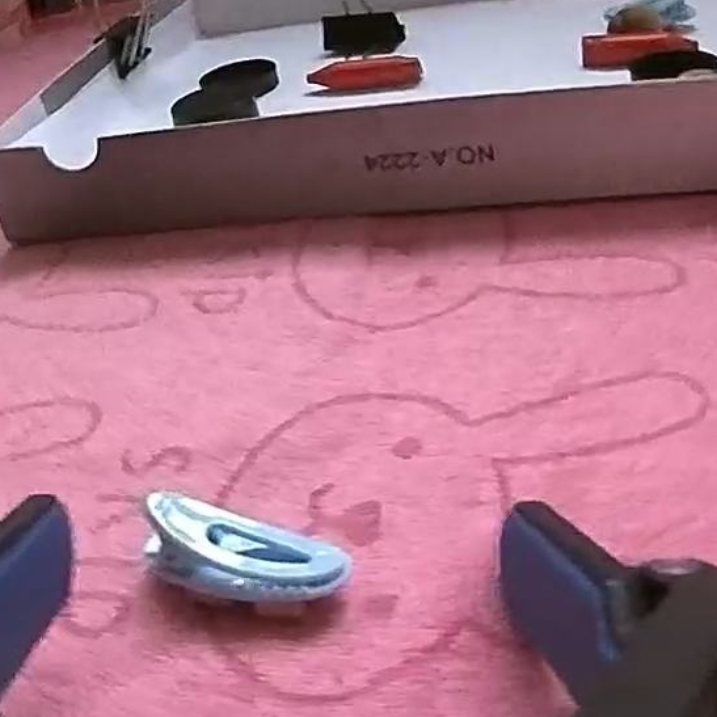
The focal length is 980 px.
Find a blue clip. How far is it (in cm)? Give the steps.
Pixel: (244, 564)
Edges: (148, 531), (337, 595)
Apparent span = √((337 − 148)² + (595 − 531)²) = 200 px
Actual span ≈ 3.6 cm
Distance from the camera = focal length × actual span ÷ apparent span = 980 × 3.6 ÷ 200 = 17.6 cm
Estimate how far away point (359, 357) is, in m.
0.234
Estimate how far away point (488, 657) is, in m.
0.152
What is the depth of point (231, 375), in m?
0.236
